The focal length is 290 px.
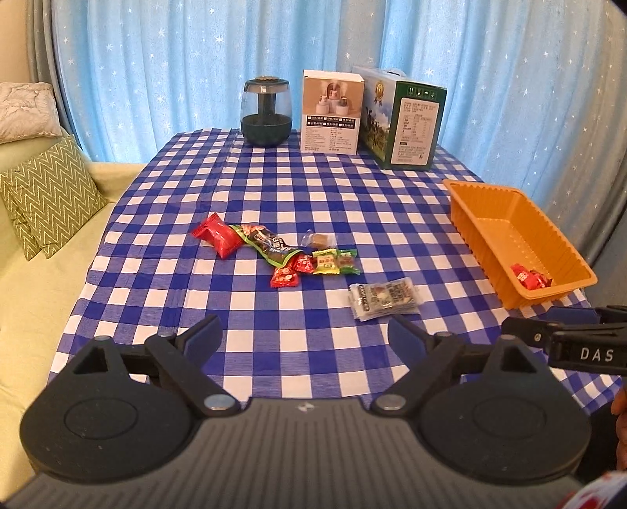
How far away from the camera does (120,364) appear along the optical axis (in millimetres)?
69

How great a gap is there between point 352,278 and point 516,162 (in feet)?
2.96

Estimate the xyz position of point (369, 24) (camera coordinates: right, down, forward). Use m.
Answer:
(0.175, -0.609, 0.612)

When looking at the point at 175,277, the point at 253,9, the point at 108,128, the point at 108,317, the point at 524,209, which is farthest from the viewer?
the point at 108,128

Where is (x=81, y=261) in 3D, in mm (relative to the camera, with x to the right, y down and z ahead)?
(-778, 47, 797)

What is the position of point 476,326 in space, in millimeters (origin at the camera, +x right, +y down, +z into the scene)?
(216, 99, 314)

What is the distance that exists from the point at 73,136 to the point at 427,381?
1435 millimetres

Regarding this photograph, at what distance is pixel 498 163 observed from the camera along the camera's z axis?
85.6 cm

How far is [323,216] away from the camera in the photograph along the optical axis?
0.47 m

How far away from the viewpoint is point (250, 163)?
1.976 feet

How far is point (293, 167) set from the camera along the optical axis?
0.59 meters

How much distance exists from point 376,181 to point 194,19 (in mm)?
822

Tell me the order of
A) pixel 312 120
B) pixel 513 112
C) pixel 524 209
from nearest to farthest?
pixel 524 209, pixel 312 120, pixel 513 112

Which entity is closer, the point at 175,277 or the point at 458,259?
the point at 175,277

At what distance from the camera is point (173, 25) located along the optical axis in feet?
2.33

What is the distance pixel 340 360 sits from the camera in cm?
28.2

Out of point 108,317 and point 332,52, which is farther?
point 332,52

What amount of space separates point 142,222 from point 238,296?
231 millimetres

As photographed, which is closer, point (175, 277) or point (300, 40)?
point (175, 277)

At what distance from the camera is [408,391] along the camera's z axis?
0.06 meters

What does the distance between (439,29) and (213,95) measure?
779mm

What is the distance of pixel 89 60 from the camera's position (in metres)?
0.80

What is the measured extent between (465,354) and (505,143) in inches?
41.25
